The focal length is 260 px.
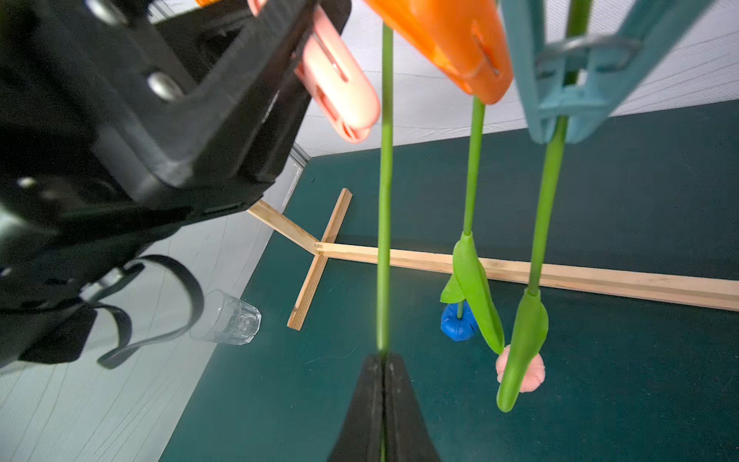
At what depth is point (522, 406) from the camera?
270 millimetres

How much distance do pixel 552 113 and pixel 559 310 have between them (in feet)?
0.984

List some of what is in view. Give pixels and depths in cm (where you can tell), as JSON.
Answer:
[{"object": "teal clothespin", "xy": [560, 100]}, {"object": "glass", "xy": [228, 320]}, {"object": "orange clothespin", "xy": [447, 39]}, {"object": "pink tulip", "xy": [536, 372]}, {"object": "blue tulip", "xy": [455, 326], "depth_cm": 32.3}, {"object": "pink clothespin", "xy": [340, 91], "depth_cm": 8.4}]

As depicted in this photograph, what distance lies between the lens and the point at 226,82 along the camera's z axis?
70mm

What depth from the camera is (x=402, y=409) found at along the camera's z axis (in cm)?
6.4

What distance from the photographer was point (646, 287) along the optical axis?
247mm

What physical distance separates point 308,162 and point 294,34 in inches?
27.10

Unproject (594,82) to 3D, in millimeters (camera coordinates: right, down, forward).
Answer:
(53, -32, 62)

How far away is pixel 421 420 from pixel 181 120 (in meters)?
0.092

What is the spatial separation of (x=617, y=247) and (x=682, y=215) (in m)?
0.069

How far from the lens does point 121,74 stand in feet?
0.210

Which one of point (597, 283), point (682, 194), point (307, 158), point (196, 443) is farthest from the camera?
point (307, 158)

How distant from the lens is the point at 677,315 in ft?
0.818

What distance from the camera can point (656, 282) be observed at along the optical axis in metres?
0.238

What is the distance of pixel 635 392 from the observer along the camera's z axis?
0.239 metres

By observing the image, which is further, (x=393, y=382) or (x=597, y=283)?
(x=597, y=283)

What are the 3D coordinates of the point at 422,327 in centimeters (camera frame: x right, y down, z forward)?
(6.5, 13.2, 36.0)

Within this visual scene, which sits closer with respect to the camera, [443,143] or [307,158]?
[443,143]
